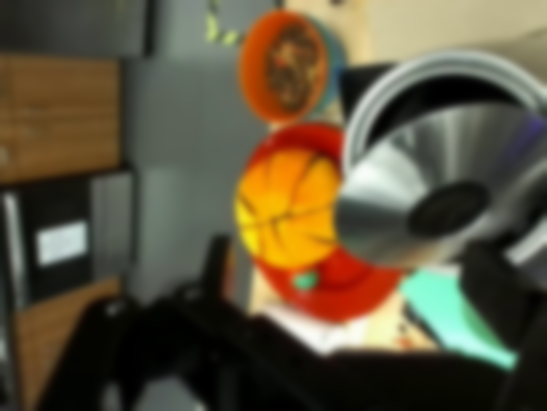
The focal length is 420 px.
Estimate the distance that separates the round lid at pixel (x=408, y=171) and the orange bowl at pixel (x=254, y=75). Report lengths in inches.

14.8in

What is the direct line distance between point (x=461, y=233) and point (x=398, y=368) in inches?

4.7in

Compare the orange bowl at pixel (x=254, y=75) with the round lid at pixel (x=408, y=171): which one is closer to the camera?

The round lid

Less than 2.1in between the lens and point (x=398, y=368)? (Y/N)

N

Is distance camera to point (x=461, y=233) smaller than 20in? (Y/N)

Y

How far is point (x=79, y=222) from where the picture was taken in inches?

100.2in

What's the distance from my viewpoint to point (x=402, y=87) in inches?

8.7in

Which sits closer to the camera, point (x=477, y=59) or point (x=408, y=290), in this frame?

Point (x=477, y=59)

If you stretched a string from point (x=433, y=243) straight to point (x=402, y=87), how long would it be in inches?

3.3in

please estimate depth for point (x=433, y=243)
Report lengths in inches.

7.8in

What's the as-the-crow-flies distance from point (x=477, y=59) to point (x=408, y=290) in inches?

11.9in

